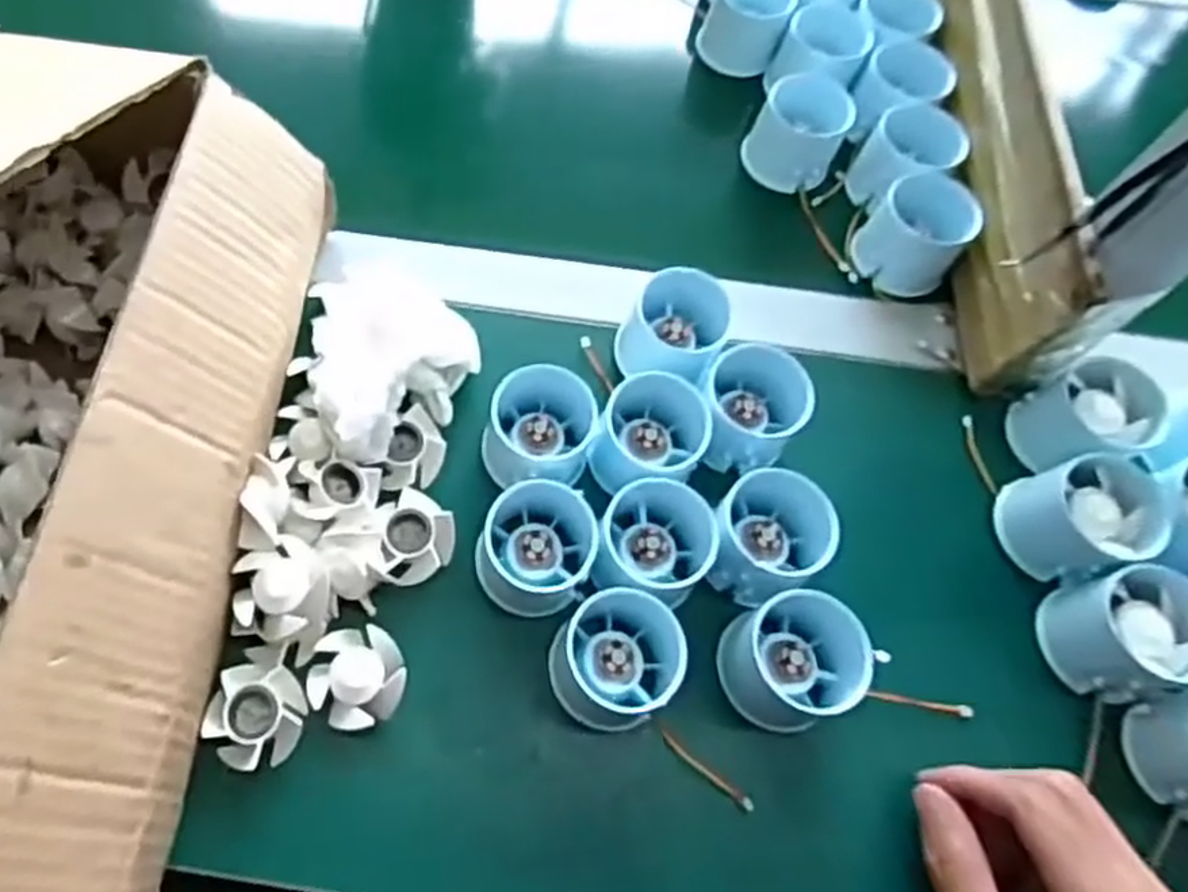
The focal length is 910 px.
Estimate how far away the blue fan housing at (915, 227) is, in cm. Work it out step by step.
Opposite edges: (957, 180), (872, 289)
Physical size ≈ 8.0 cm
Apparent size = √((957 - 872)² + (289 - 180)²) = 138 px
Depth = focal length × physical size / apparent size = 910 × 8.0 / 138 = 52.8 cm
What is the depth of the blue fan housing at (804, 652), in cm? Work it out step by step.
Opposite edges: (715, 660), (875, 660)
Physical size ≈ 7.2 cm
Apparent size = 875 - 715 = 160 px
Depth = focal length × physical size / apparent size = 910 × 7.2 / 160 = 41.0 cm
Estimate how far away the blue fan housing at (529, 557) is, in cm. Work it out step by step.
Opposite edges: (534, 479), (534, 618)
Physical size ≈ 6.7 cm
Apparent size = 618 - 479 = 139 px
Depth = focal length × physical size / apparent size = 910 × 6.7 / 139 = 43.9 cm
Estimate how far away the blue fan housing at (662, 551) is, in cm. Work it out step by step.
Opposite edges: (674, 479), (644, 591)
Physical size ≈ 5.6 cm
Apparent size = √((674 - 644)² + (591 - 479)²) = 116 px
Depth = focal length × physical size / apparent size = 910 × 5.6 / 116 = 43.9 cm
